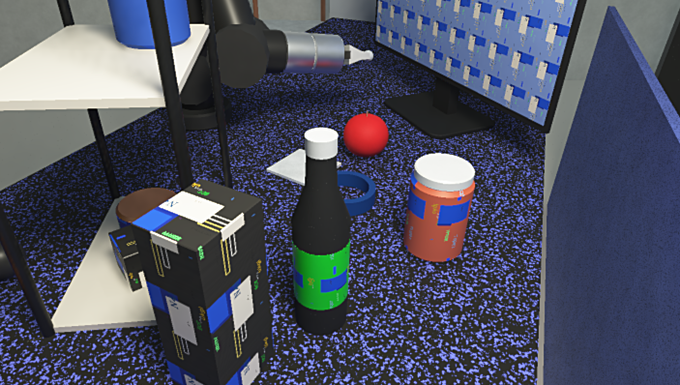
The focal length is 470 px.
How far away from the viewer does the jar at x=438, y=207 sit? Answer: 57.4 cm
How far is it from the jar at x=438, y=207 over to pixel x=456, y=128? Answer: 43.8 cm
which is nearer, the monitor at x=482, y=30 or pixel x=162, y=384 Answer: pixel x=162, y=384
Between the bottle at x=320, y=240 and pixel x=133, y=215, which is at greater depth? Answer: pixel x=133, y=215
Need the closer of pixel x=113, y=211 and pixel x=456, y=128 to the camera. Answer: pixel x=113, y=211
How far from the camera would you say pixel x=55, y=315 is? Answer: 52.6 cm
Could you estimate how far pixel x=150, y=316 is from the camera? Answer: 52.8 cm
